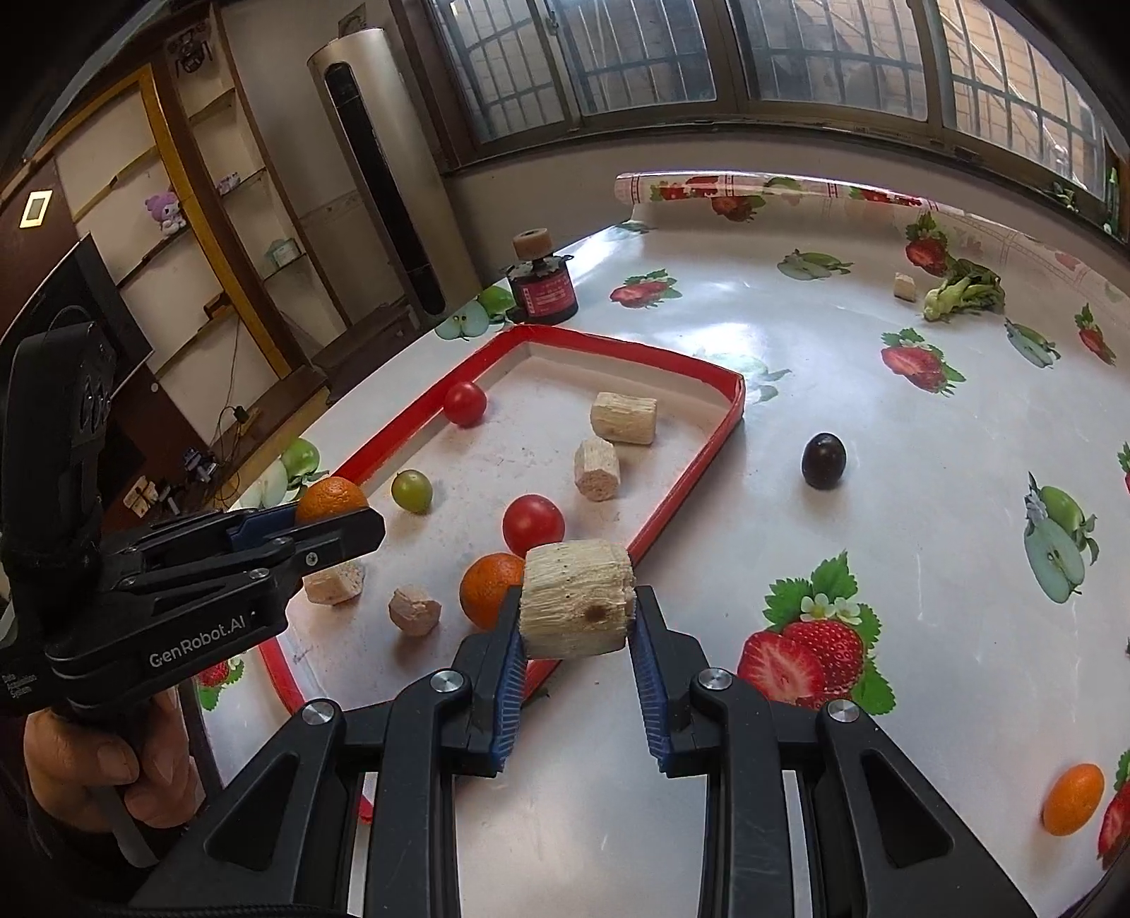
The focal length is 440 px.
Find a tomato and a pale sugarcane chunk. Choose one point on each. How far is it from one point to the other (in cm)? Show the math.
Tomato: at (531, 521), depth ≈ 20.9 cm
Pale sugarcane chunk: at (578, 597), depth ≈ 10.4 cm
Gap in the image plane ≈ 2.5 cm
Depth gap = 20.9 − 10.4 = 10.5 cm
Total distance = √(gap in the image plane² + depth gap²) = √(2.5² + 10.5²) = 10.8 cm
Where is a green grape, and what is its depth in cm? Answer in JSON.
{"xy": [409, 486], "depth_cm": 25.8}
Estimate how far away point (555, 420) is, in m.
0.294
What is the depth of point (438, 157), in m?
1.546
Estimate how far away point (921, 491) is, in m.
0.189
